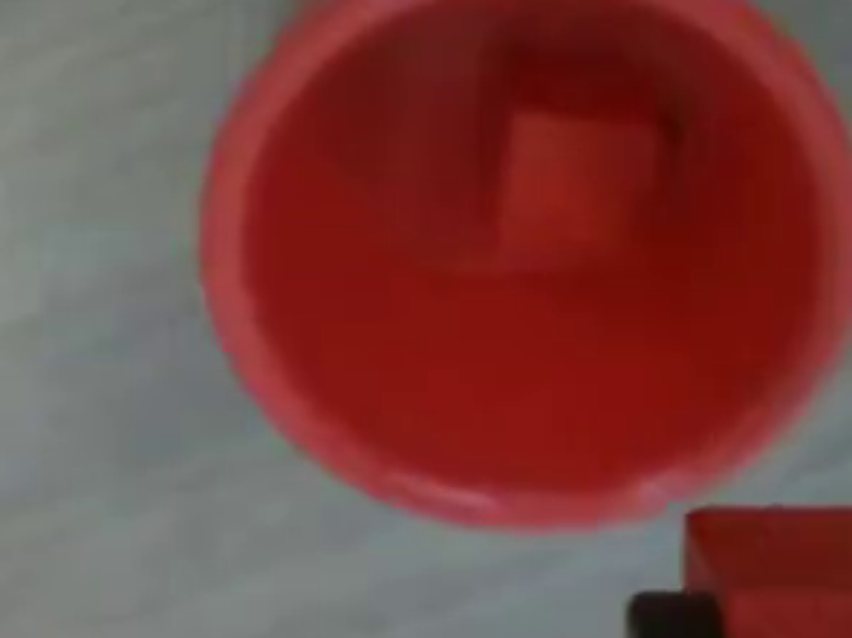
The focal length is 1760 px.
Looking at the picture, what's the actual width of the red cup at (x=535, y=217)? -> Roughly 3.7 in.
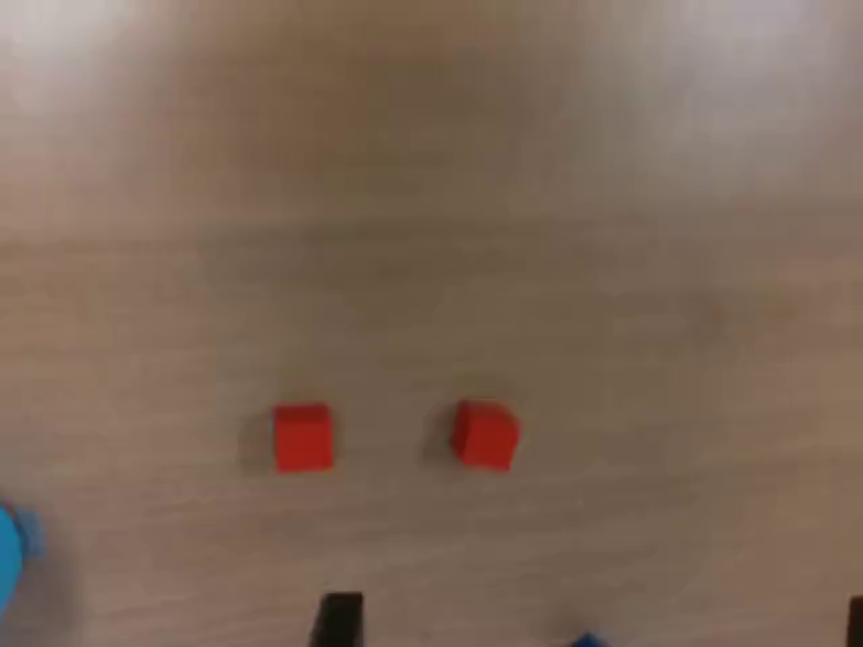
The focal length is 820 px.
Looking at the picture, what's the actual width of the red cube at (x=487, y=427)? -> Roughly 1.3 in.
